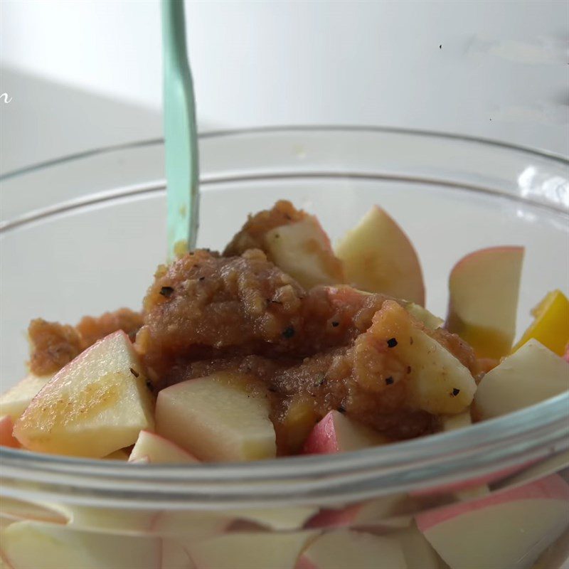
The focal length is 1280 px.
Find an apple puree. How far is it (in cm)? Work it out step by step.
Pixel: (278, 340)
Edge pixels: (33, 322), (477, 375)
Span in pixels = sqrt((477 - 33)**2 + (375 - 322)**2) = 447 px
Physical span ~ 13.5 cm
Distance from the camera = focal length * physical span / span in pixels = 1280 * 13.5 / 447 = 38.7 cm
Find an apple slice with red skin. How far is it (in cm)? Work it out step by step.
Pixel: (90, 404)
Edge pixels: (26, 448), (140, 368)
Span in pixels = sqrt((140 - 26)**2 + (448 - 368)**2) = 139 px
Physical span ~ 4.0 cm
Distance from the camera = focal length * physical span / span in pixels = 1280 * 4.0 / 139 = 36.8 cm
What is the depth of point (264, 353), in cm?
39.1
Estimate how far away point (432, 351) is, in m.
0.357
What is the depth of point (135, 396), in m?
0.365
